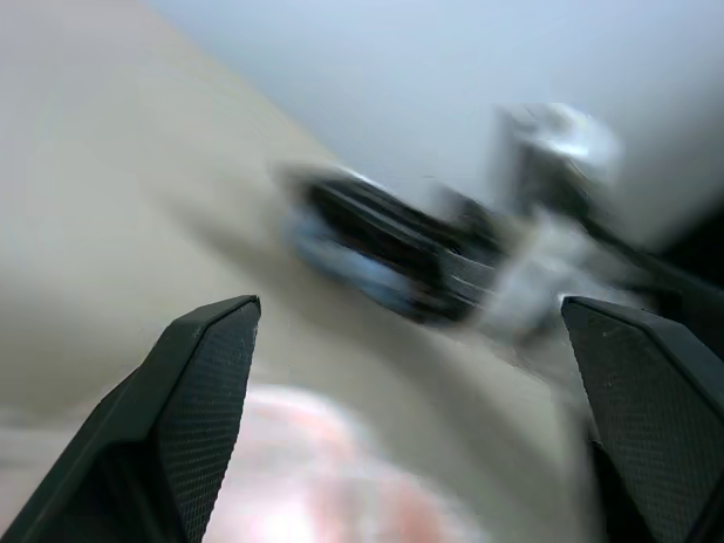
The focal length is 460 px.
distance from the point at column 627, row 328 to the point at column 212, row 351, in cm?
~7 cm
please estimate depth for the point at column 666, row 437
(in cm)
~7 cm
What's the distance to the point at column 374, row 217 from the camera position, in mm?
~205 mm
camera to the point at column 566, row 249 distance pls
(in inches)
~8 in
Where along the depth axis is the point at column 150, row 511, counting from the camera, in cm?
~6 cm
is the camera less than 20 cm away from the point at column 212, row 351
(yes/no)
yes
